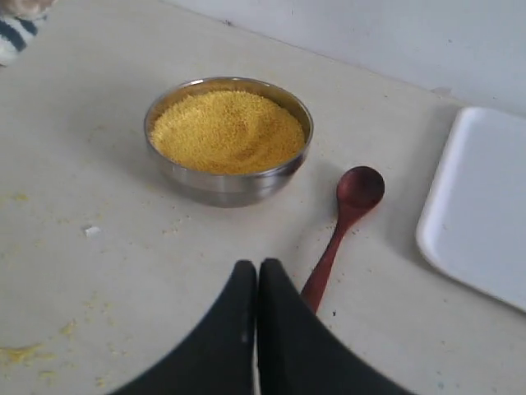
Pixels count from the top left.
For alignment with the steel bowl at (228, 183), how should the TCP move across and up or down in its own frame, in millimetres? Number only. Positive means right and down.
[-21, 32]

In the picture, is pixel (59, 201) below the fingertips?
Nope.

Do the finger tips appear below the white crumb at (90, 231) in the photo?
Yep.

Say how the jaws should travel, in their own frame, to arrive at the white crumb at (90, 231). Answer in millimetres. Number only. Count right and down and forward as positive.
[-132, 79, 189]

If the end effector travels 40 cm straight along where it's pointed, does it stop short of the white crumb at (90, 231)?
Nope.

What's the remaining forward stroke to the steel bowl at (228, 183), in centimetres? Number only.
17.1

